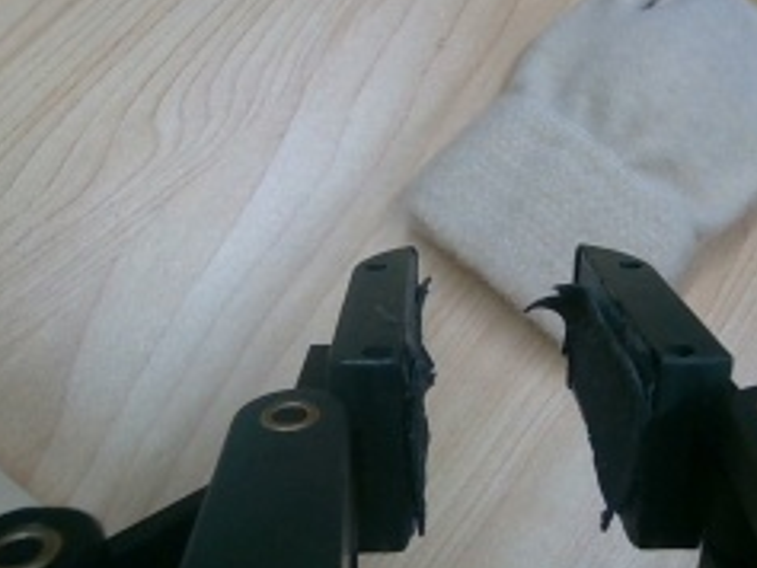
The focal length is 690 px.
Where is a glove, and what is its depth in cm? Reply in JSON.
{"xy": [669, 103], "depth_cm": 19.9}
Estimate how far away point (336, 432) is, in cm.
7.3
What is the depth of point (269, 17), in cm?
22.2
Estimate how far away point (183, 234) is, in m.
0.192
